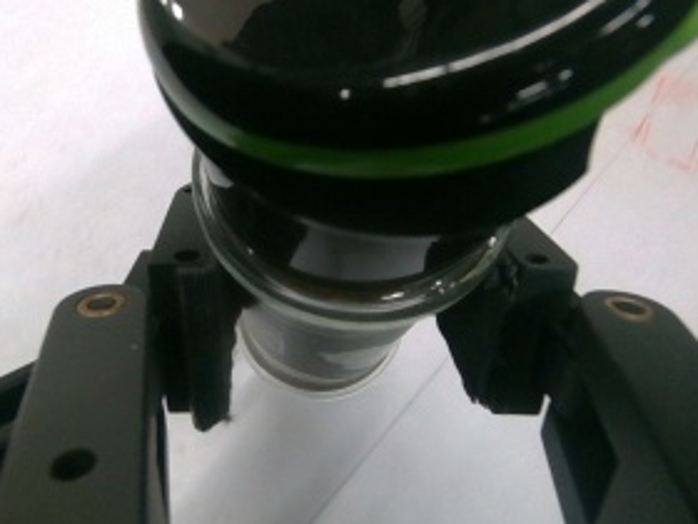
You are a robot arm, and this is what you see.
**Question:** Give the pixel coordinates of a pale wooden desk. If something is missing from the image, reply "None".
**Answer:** None

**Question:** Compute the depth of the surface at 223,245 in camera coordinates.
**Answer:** Looks like 0.078 meters.

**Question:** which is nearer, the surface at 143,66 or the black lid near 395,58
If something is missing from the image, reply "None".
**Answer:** Should be the black lid near 395,58.

